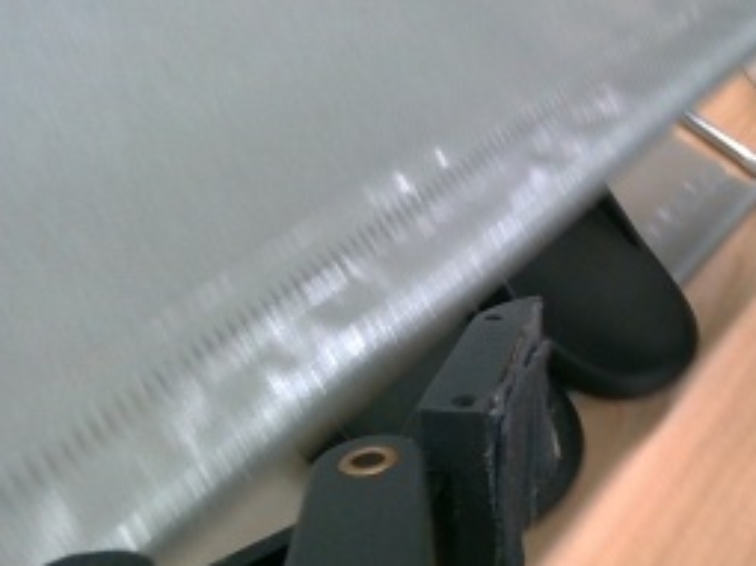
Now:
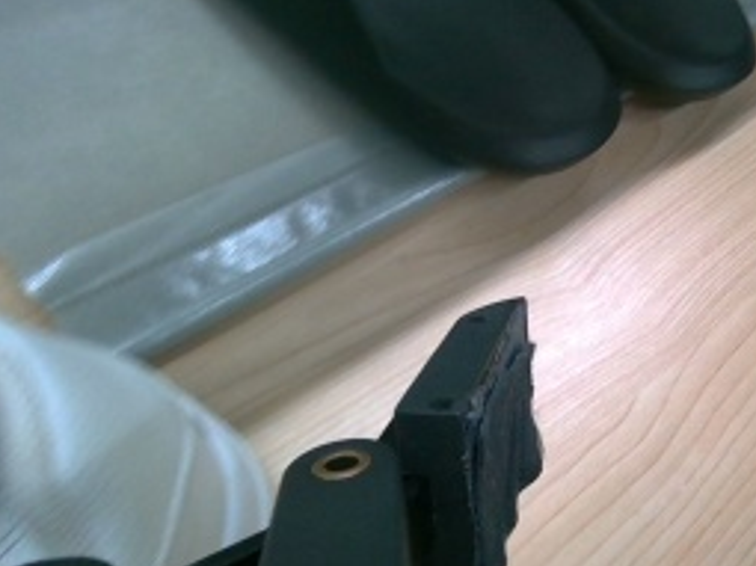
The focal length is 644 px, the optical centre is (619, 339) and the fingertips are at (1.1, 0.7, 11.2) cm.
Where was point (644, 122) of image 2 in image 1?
[605, 406]
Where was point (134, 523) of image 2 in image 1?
out of view
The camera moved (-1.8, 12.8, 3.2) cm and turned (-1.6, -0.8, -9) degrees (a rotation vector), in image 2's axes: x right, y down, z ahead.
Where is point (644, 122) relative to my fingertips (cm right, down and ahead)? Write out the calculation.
In image 1: (605, 406)
Lens distortion: small
Without the rotation = (605, 406) rotated by (1.6, 0.8, 9) degrees = (605, 386)
Shift in y = 386 - 122 = 264 px
Pixels from centre = 386 - 339 = 47 px
Depth = (focal length * move down - pixels from centre * move ahead) / shift = (644 * 12.8 - 47 * 3.2) / 264 = (8243.2 - 150.4) / 264 = 8092.8 / 264 = 30.7 cm
Right of the camera = (x - centre x) * depth / focal length = (644 - 619) * 30.7 / 644 = 1.2 cm
Down from the camera = (y - centre y) * depth / focal length = (122 - 339) * 30.7 / 644 = -10.3 cm
Offset = (right, down, depth) - fingertips = (1.2, -10.3, 30.7) - (1.1, 0.7, 11.2) = (0.1, -11.0, 19.5) cm
Would the fingertips close on that exact spot? no
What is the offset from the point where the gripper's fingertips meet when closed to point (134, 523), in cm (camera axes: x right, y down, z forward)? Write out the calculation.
In image 1: out of view, so can't triangulate
Estimated depth: about 12.9 cm
Right of the camera = (x - centre x) * depth / focal length = (134 - 619) * 12.9 / 644 = -9.7 cm
Down from the camera = (y - centre y) * depth / focal length = (523 - 339) * 12.9 / 644 = 3.7 cm
Offset = (right, down, depth) - fingertips = (-9.7, 3.7, 12.9) - (1.1, 0.7, 11.2) = (-10.8, 3.0, 1.7) cm
Would the fingertips close on that exact spot? no
